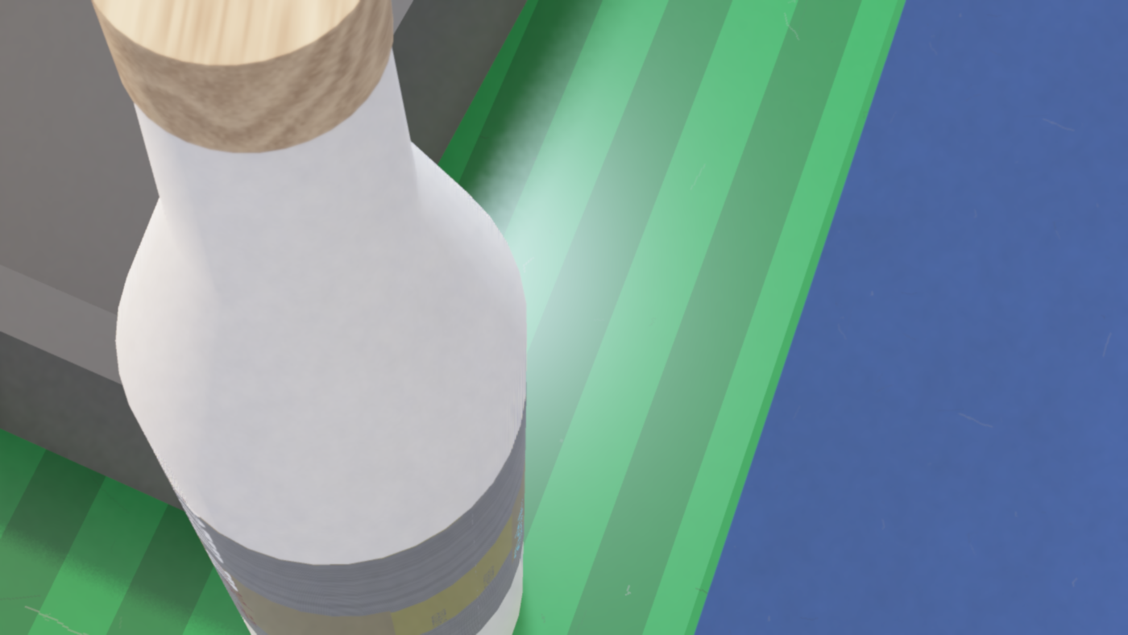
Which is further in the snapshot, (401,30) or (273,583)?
(401,30)

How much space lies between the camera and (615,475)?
39.9 cm

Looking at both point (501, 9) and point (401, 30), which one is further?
point (501, 9)

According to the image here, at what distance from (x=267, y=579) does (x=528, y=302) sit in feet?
0.472

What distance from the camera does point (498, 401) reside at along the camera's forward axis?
0.835 feet

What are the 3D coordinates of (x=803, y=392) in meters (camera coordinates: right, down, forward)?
(0.174, 0.055, 1.295)

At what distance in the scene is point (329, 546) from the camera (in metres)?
0.262

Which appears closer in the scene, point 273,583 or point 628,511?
point 273,583

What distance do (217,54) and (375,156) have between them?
33mm

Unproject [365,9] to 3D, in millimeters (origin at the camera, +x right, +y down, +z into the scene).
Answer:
(-20, -30, 176)

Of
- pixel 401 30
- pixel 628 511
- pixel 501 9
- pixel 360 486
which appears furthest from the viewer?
pixel 501 9

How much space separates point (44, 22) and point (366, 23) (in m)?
0.287

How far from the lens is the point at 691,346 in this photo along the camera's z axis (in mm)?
412

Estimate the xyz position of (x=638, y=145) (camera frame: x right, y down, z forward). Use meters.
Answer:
(0.018, -0.042, 0.434)

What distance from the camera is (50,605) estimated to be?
15.08 inches

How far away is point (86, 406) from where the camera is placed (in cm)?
34.9

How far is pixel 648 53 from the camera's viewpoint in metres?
0.445

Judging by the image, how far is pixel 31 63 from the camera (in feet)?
1.428

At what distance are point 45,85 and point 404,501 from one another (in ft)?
0.736

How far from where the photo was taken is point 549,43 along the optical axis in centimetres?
44.5

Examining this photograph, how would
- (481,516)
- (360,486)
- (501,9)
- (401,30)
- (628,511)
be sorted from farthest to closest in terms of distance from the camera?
(501,9), (628,511), (401,30), (481,516), (360,486)

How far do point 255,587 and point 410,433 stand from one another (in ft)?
0.217

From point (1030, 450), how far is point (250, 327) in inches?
44.38
